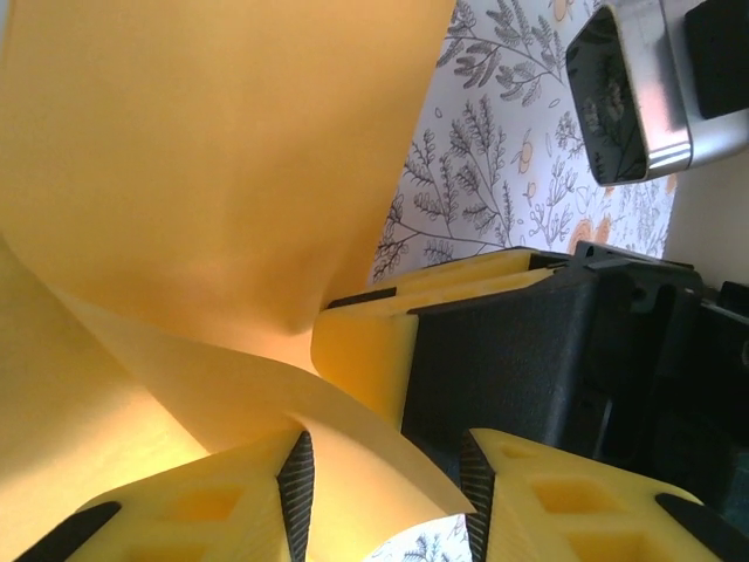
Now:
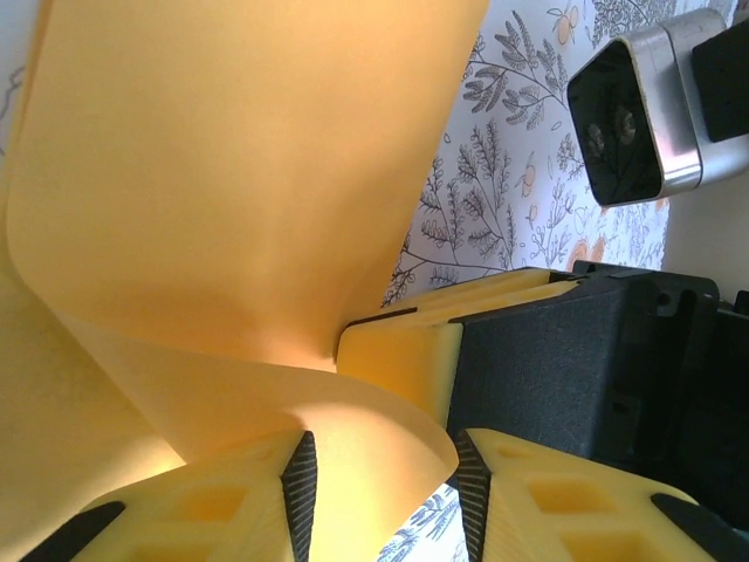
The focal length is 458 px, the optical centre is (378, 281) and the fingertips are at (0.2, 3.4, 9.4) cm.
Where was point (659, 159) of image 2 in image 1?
[644, 136]
